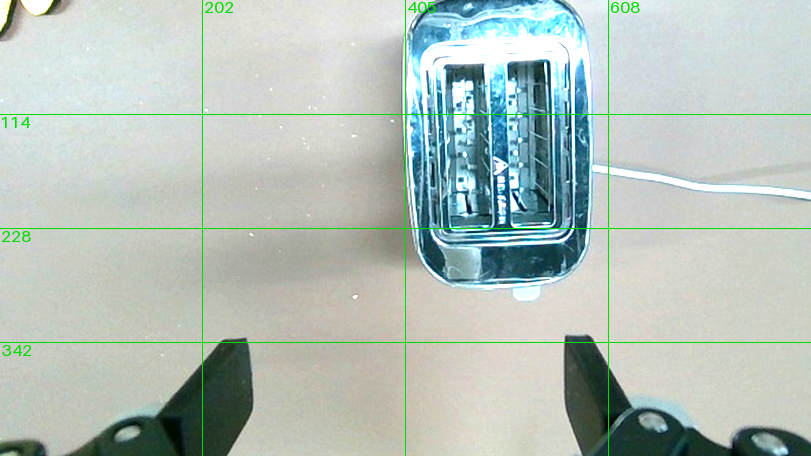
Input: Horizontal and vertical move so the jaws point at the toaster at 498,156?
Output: right: 5.9 cm and up: 2.6 cm
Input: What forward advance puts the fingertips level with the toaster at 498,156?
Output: about 28.0 cm
